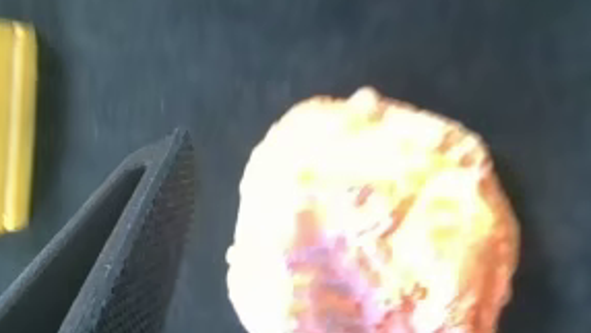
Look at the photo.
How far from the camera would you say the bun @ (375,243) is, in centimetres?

14.8 centimetres

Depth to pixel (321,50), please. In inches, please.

7.8 inches

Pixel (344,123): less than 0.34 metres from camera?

Yes

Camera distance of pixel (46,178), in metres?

0.231 metres

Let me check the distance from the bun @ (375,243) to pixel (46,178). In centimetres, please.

12.9 centimetres

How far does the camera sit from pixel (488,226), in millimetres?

155 millimetres

